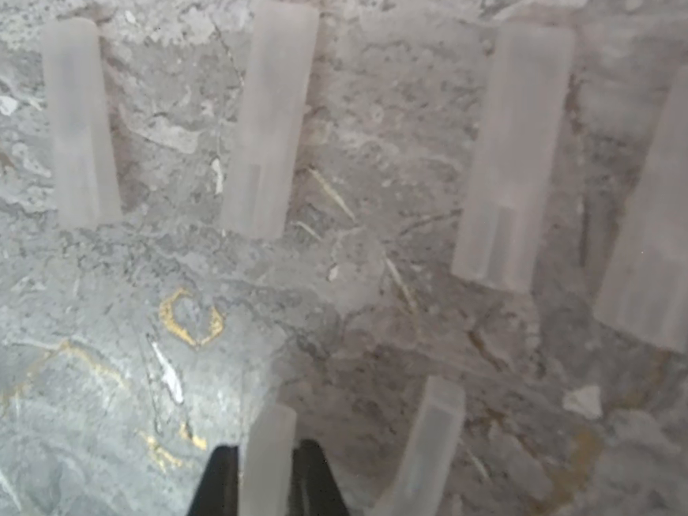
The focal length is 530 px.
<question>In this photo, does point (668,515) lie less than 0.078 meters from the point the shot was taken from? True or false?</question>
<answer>false</answer>
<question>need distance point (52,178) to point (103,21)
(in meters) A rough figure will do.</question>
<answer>Close to 0.04 meters.</answer>
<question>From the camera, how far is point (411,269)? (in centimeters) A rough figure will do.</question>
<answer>Its depth is about 11 centimeters.</answer>
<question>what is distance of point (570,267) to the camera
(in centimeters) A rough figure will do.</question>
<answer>The depth is 10 centimeters.</answer>
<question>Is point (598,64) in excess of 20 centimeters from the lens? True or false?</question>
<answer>false</answer>
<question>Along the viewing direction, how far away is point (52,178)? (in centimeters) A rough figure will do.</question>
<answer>I'd estimate 11 centimeters.</answer>
